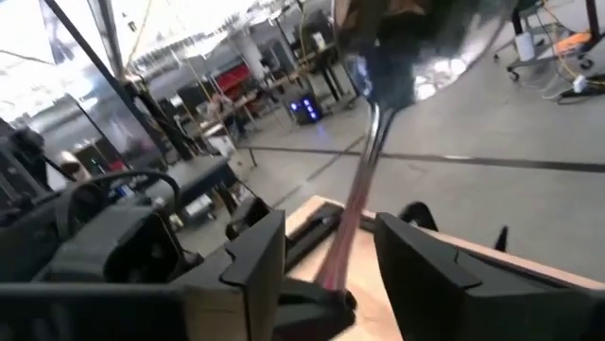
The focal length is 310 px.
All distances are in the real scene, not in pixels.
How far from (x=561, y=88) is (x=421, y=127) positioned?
1092 mm

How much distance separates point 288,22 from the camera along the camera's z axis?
493.2cm

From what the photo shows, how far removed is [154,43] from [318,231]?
4742mm

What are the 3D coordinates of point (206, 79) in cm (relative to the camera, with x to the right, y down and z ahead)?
(-148.9, -145.0, 479.1)

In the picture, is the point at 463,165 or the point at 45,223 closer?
the point at 45,223

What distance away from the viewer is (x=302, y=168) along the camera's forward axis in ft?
12.06

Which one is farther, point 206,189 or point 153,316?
point 206,189

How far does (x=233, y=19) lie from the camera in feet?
15.55

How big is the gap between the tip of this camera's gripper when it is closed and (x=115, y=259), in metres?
0.11

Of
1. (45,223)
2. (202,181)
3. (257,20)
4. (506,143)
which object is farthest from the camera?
(257,20)

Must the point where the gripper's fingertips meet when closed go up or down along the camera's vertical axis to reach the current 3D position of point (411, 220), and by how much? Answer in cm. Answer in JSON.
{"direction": "down", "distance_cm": 5.8}

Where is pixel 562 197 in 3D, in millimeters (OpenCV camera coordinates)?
(1288, 125, 1505)

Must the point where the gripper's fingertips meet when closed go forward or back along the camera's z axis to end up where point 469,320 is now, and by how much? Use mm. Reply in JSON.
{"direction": "back", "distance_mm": 53}

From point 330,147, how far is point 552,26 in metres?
2.40

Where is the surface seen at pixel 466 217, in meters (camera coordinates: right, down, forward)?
(0.920, 0.252, 1.713)

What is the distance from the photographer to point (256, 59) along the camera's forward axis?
16.504 ft

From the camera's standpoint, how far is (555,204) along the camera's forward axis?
149.4cm

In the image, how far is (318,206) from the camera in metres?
0.70

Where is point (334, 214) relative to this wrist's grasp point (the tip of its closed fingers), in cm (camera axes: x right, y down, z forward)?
(5.4, 6.7, 51.5)

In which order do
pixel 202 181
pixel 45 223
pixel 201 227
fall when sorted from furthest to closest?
pixel 201 227 > pixel 202 181 > pixel 45 223

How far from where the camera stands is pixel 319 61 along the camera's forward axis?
492.3cm

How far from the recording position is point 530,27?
2817 mm

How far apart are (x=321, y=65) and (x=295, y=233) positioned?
15.378 feet

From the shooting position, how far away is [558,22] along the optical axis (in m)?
2.71

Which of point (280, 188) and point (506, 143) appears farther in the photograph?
point (280, 188)

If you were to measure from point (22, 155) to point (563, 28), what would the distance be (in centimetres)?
368.2

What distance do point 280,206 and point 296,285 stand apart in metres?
2.96
